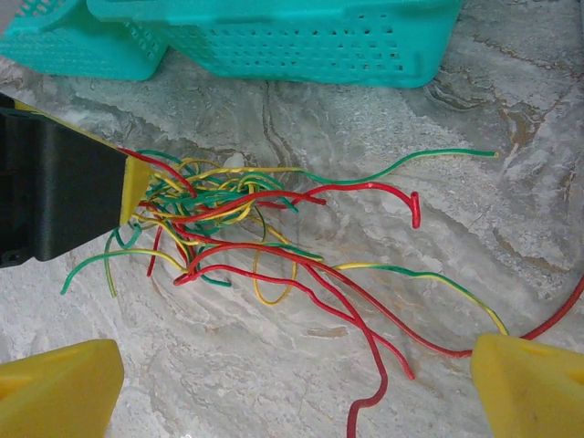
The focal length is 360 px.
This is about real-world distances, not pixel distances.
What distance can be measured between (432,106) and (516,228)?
9.8 cm

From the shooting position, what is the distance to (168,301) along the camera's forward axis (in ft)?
0.86

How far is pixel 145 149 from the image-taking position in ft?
1.07

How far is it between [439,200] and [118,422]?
260 millimetres

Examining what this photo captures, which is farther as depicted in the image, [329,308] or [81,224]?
[329,308]

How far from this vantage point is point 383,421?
18.8 centimetres

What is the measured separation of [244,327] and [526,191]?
190 millimetres

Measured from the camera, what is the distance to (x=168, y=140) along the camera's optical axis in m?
0.32

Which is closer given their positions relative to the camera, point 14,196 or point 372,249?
point 14,196

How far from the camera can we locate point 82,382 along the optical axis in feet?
0.26

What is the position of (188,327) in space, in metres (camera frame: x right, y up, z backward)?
(-0.073, -0.075, -0.248)

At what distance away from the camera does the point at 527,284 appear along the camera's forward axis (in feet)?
0.61

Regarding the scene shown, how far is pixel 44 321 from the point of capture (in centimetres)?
29.7

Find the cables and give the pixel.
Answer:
(214, 205)

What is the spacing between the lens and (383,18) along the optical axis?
0.18 m

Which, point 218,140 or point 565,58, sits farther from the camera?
point 218,140

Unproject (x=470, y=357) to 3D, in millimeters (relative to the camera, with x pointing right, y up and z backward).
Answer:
(93, -72, -185)

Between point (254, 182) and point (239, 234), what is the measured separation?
6.0cm
